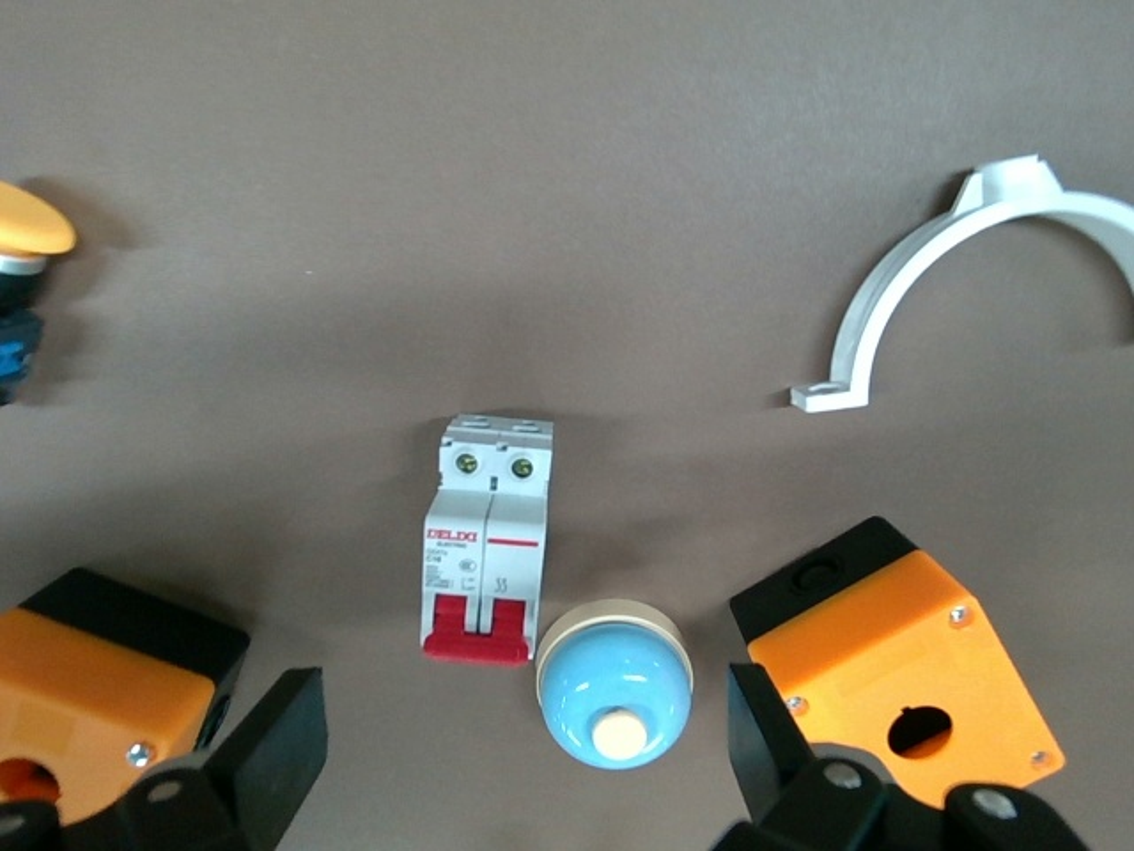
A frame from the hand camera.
The distance of the circuit breaker seen at (488, 532) from the blue domed button seen at (612, 687) is about 3 in.
The depth of the circuit breaker seen at (488, 532) is 8 in.
